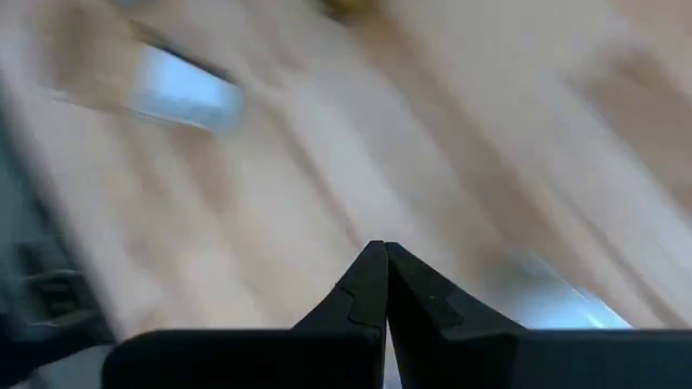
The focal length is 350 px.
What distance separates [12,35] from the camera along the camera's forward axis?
1.128 ft

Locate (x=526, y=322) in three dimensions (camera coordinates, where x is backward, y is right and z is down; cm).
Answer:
(-22.2, 11.0, 8.1)

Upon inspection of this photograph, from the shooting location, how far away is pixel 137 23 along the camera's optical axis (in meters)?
0.30

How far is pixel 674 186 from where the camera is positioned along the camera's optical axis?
0.659 ft

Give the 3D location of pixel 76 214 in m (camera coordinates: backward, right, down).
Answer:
(-0.322, -0.258, 0.017)

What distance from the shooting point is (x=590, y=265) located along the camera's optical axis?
8.35 inches

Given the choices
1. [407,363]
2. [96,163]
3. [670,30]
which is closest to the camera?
[407,363]

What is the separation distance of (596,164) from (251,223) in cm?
23.9

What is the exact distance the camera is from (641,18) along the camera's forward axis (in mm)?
205

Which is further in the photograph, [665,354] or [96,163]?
[96,163]

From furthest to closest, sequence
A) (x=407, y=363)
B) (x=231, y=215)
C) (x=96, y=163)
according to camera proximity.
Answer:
(x=96, y=163)
(x=231, y=215)
(x=407, y=363)

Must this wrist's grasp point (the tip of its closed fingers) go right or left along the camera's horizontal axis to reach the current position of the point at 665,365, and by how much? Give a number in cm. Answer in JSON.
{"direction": "right", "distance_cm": 2.1}

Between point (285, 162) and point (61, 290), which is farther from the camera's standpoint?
point (61, 290)

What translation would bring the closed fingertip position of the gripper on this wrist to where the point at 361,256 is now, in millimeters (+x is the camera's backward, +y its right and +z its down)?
(15, -8, -2)

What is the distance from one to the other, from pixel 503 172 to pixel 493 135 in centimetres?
2.5

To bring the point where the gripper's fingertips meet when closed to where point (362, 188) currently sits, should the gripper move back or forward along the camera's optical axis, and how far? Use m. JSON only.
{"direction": "forward", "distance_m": 0.141}

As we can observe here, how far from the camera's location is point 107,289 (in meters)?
0.31

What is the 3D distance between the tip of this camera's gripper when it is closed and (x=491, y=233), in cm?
14.2

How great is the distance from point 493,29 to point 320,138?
137 mm

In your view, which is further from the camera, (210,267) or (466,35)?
(210,267)

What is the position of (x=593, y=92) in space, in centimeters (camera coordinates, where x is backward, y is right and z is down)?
(-21.1, 14.6, -6.3)

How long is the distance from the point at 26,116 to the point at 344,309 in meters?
0.43

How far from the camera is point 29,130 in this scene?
1.109 ft

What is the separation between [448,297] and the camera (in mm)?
69

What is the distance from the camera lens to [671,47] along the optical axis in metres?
0.20

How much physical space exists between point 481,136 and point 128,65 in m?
0.21

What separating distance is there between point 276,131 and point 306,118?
0.03 meters
